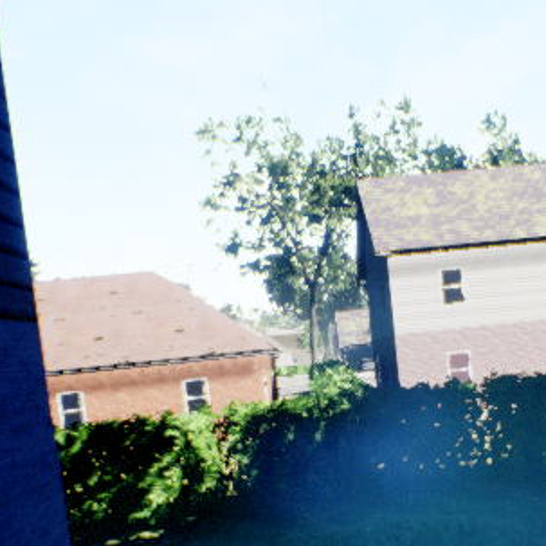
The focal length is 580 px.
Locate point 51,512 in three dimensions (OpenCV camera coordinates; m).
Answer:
(-1.17, 1.28, 3.08)

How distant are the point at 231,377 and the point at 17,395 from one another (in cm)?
2127

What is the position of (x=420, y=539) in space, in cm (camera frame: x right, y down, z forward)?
(235, 424, 839)

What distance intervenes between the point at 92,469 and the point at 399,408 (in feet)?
19.9

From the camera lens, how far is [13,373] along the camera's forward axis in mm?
3003

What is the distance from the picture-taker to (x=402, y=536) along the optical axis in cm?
869

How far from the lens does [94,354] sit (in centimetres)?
2484

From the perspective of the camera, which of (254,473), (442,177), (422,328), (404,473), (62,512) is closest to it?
(62,512)

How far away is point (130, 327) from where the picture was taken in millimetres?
26176

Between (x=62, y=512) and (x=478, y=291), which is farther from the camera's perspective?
(x=478, y=291)

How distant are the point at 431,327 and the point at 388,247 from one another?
12.3 feet

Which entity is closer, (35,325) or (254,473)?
(35,325)

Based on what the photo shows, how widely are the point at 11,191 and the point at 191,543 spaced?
8.34 meters

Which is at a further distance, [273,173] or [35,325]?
[273,173]

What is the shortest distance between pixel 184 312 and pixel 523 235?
1502cm

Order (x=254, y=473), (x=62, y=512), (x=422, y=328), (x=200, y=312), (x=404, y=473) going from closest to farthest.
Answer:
(x=62, y=512) < (x=254, y=473) < (x=404, y=473) < (x=422, y=328) < (x=200, y=312)

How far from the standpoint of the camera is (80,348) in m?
25.3

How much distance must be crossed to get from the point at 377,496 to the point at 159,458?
4362mm

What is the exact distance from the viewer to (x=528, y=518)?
8.68m

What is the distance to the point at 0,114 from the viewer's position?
135 inches

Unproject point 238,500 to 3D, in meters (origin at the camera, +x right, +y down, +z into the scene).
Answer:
(-0.70, 4.62, 11.30)

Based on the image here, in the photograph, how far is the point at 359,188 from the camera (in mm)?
29064

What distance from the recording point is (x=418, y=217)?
85.2 ft
